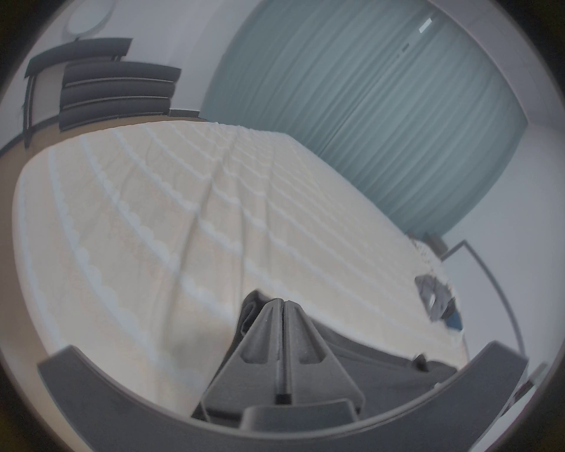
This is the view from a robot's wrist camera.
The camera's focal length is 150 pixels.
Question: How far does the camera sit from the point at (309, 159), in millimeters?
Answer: ~879 millimeters

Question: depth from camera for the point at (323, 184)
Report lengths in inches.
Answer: ~25.6 inches

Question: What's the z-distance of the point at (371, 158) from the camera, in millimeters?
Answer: ~1277 millimeters

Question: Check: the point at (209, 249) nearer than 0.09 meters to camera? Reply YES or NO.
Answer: NO

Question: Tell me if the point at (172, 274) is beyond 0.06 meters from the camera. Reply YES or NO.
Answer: YES

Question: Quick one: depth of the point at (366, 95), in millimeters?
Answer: ~1014 millimeters

